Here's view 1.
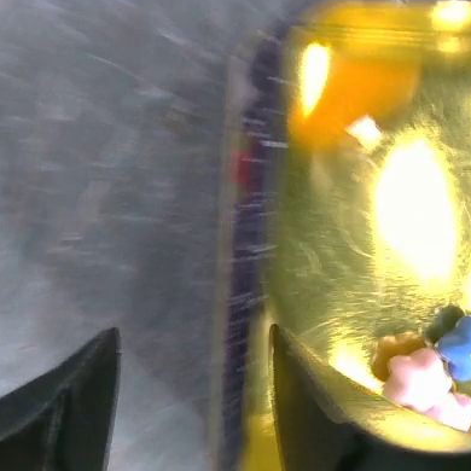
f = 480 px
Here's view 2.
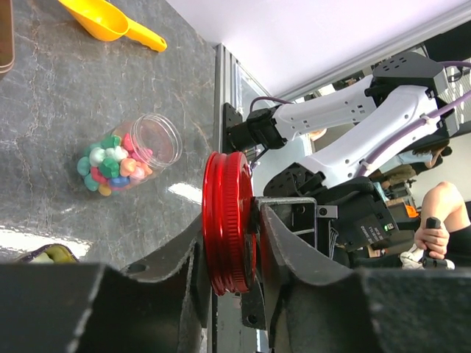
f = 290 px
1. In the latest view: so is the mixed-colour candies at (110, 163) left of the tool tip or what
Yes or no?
yes
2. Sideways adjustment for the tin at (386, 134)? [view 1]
6.2 cm to the right to line up with the tin at (386, 134).
